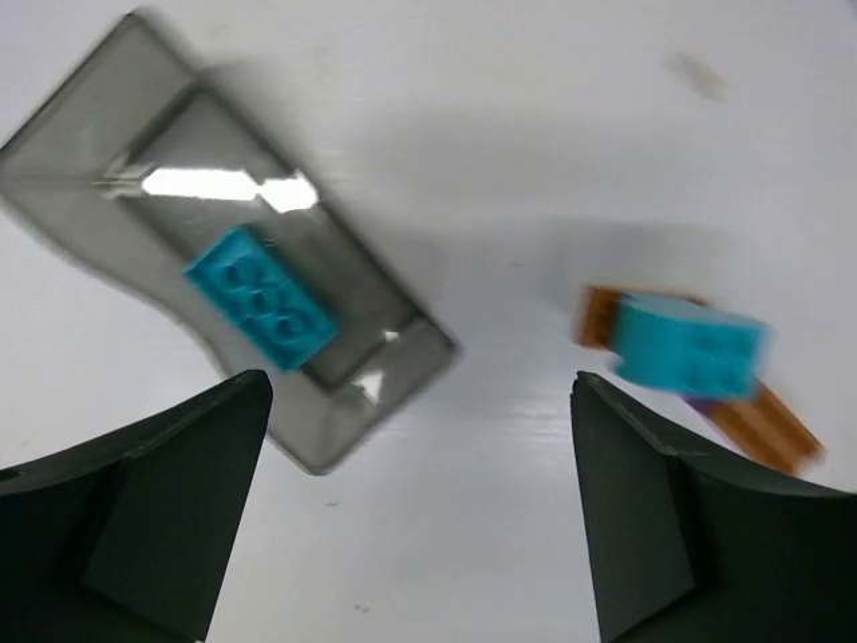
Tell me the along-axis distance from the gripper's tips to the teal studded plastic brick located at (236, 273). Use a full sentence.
The axial distance from the jaws to the teal studded plastic brick located at (236, 273) is 79 millimeters.
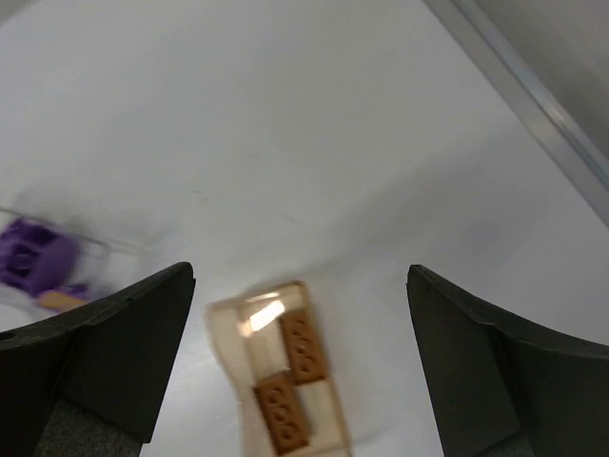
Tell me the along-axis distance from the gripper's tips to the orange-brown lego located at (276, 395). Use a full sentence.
The axial distance from the jaws to the orange-brown lego located at (276, 395) is 18 millimeters.
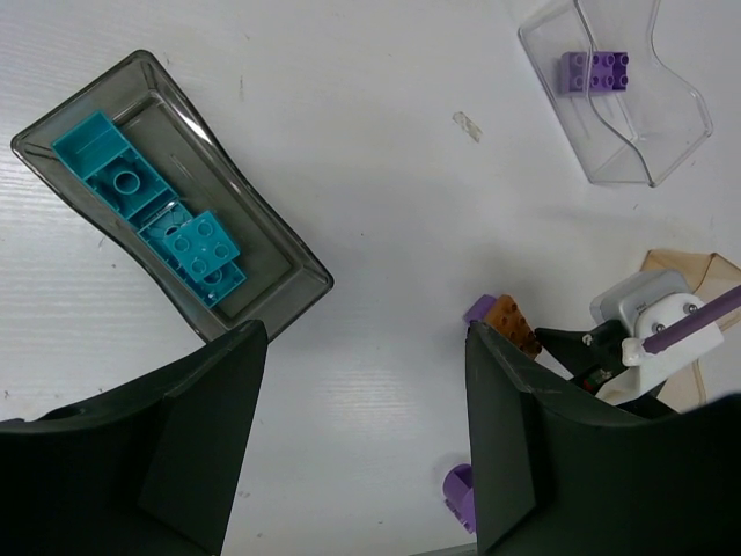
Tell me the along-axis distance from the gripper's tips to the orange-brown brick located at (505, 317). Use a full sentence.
The axial distance from the jaws to the orange-brown brick located at (505, 317) is 133 millimeters.
